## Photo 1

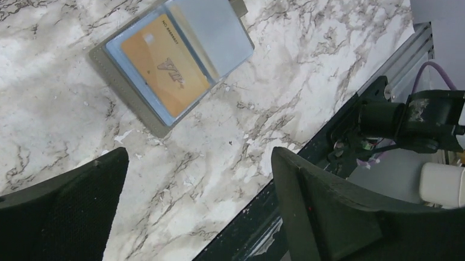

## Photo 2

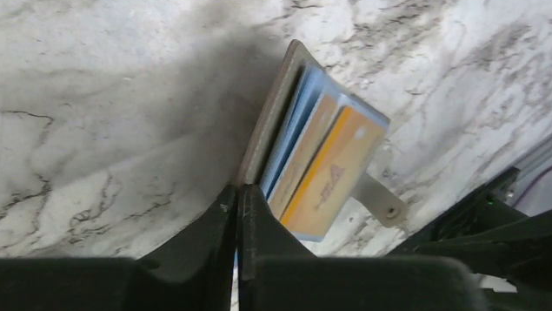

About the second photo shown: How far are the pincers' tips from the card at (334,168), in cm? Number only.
5.2

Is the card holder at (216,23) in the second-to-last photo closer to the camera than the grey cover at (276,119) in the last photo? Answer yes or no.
No

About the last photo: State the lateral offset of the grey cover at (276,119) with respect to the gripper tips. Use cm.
1.4 right

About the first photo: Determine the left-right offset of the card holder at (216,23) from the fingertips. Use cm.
1.3 right

